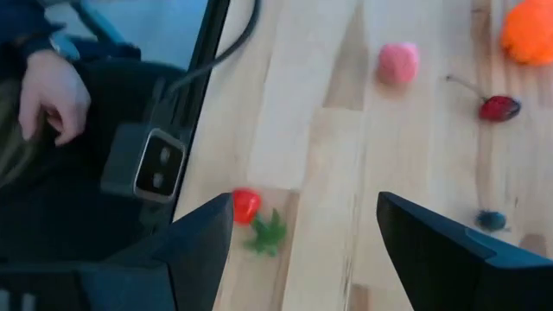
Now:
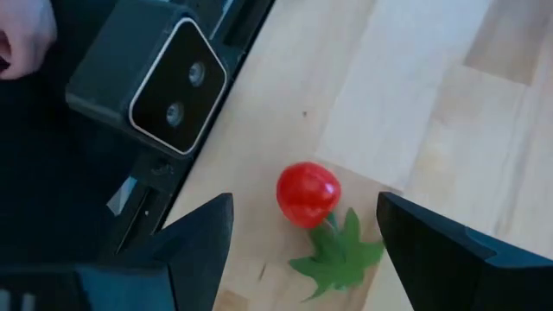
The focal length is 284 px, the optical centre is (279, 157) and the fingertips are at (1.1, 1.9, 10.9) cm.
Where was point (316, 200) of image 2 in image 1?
[246, 208]
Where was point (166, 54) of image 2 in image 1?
[146, 151]
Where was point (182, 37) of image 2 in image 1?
[153, 141]
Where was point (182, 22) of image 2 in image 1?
[152, 131]
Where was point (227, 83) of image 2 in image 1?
[186, 152]
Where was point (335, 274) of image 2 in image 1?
[269, 245]
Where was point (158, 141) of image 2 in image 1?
[151, 195]
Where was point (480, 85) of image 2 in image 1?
[334, 117]
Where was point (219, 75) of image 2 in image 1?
[177, 153]
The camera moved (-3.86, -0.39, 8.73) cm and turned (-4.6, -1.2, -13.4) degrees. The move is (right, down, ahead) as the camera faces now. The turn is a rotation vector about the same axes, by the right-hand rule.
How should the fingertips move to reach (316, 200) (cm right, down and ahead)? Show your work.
Match in image 1: (246, 208)
Lens distortion: small
With the camera's turn undone = (246, 208) rotated by (4.6, 1.2, 13.4) degrees = (244, 177)
Parallax in x = 244 − 316 = -72 px
Pixels from centre = 244 − 279 = -35 px
Depth = (focal length × move right − pixels from centre × move ahead) ÷ parallax = (284 × (-3.86) − (-35) × 8.73) ÷ (-72) = (-1096.24 − (-305.55)) ÷ (-72) = -790.69 ÷ (-72) = 11.0 cm
Right of the camera = (x − centre x) × depth ÷ focal length = (316 − 279) × 11.0 ÷ 284 = 1.4 cm
Down from the camera = (y − centre y) × depth ÷ focal length = (200 − 157) × 11.0 ÷ 284 = 1.7 cm
Offset = (right, down, depth) − fingertips = (1.4, 1.7, 11.0) − (1.1, 1.9, 10.9) = (0.3, -0.2, 0.1) cm
Between the fingers? yes
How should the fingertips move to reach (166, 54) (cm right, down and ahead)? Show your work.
Match in image 1: (146, 151)
Lens distortion: small
With the camera's turn undone = (146, 151) rotated by (4.6, 1.2, 13.4) degrees = (160, 98)
Parallax in y = 98 − 54 = 44 px
Pixels from centre = 98 − 157 = -59 px
Depth = (focal length × move down − pixels from centre × move ahead) ÷ parallax = (284 × (-0.39) − (-59) × 8.73) ÷ 44 = (-110.76 − (-515.07)) ÷ 44 = 404.31 ÷ 44 = 9.2 cm
Right of the camera = (x − centre x) × depth ÷ focal length = (166 − 279) × 9.2 ÷ 284 = -3.7 cm
Down from the camera = (y − centre y) × depth ÷ focal length = (54 − 157) × 9.2 ÷ 284 = -3.3 cm
Offset = (right, down, depth) − fingertips = (-3.7, -3.3, 9.2) − (1.1, 1.9, 10.9) = (-4.8, -5.2, -1.7) cm
Between the fingers? no
